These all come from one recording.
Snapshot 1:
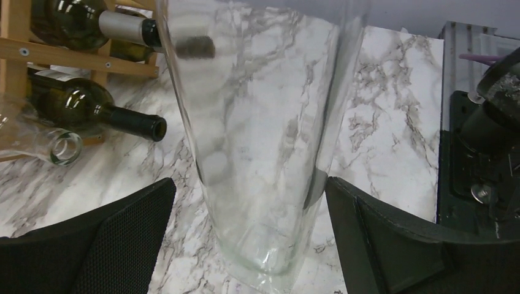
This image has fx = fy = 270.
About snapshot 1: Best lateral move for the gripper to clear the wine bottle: right.
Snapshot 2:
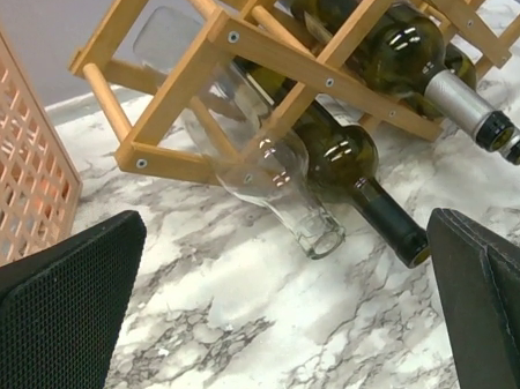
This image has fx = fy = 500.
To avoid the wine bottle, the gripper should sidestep left.
